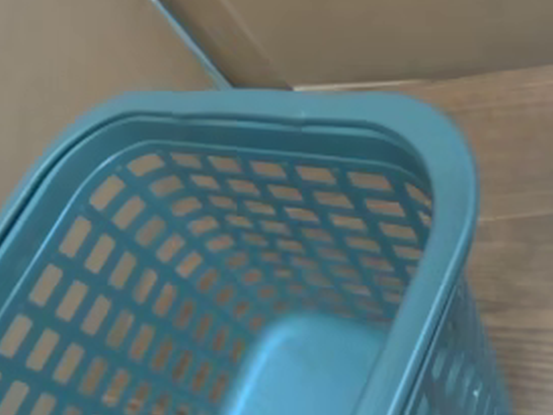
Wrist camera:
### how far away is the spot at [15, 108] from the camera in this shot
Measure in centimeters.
around 65.1 cm

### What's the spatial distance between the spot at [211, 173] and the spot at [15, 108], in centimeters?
around 31.4 cm

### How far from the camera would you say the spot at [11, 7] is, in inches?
around 25.6 in

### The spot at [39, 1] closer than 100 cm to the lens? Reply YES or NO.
YES

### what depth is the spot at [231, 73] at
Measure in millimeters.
around 875 mm

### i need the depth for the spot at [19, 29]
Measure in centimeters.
around 65.7 cm

